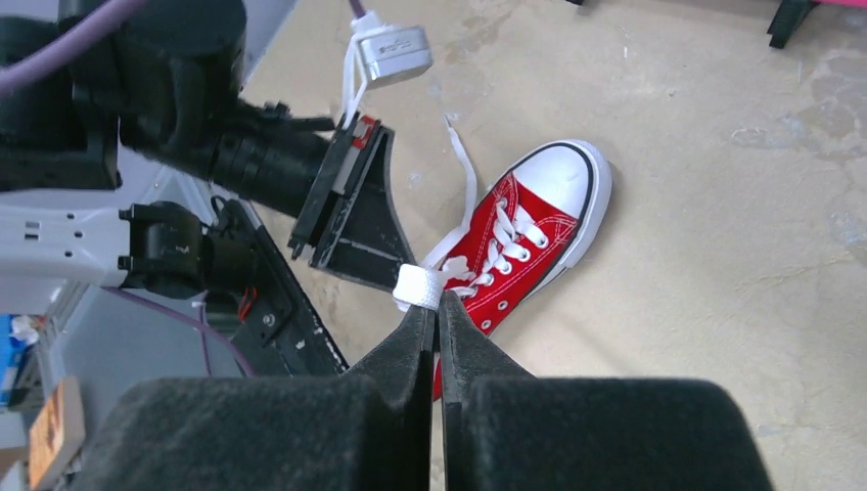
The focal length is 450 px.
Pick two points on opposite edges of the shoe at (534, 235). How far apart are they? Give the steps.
Real size: about 8.6 cm
Edge pixels: (493, 185), (563, 270)
Size in pixels = sqrt((563 - 493)^2 + (270 - 185)^2) = 110 px
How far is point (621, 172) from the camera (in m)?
0.336
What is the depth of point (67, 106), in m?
0.212
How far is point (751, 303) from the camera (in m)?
0.282
